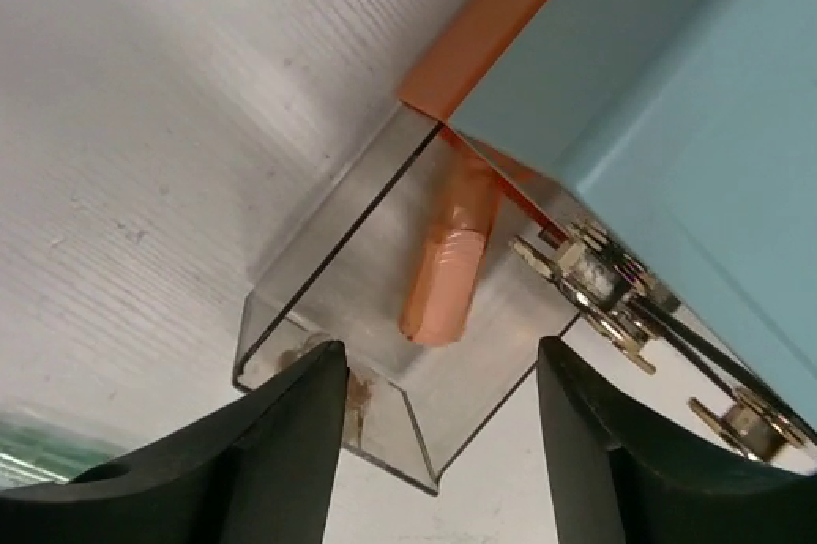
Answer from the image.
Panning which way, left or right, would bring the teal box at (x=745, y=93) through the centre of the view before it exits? right
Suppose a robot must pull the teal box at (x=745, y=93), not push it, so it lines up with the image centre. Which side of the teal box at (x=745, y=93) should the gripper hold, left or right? left
